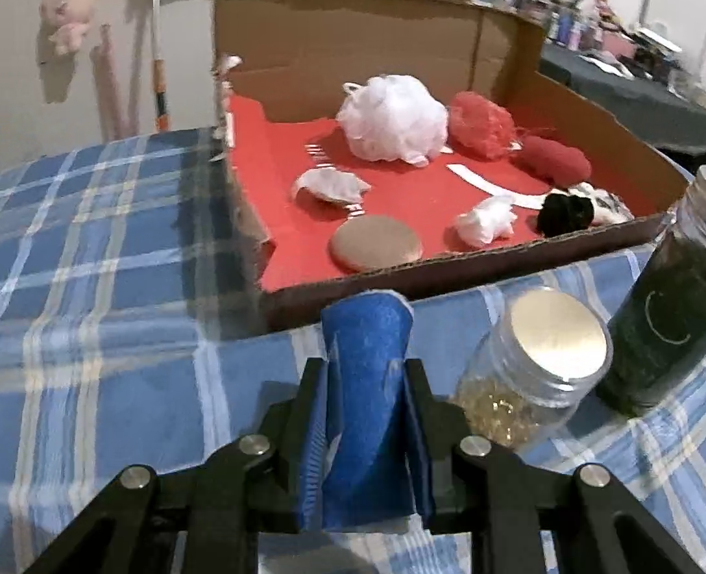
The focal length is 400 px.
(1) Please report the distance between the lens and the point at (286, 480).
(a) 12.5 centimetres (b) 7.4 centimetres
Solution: (b)
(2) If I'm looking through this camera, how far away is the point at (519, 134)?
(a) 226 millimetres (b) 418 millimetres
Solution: (b)
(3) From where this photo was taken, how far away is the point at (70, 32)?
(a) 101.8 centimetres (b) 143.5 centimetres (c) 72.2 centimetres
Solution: (c)
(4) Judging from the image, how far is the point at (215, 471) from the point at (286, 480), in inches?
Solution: 0.6 inches
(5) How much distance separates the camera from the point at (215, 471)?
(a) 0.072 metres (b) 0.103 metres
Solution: (a)
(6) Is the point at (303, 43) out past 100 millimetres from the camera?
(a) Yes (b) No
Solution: (a)
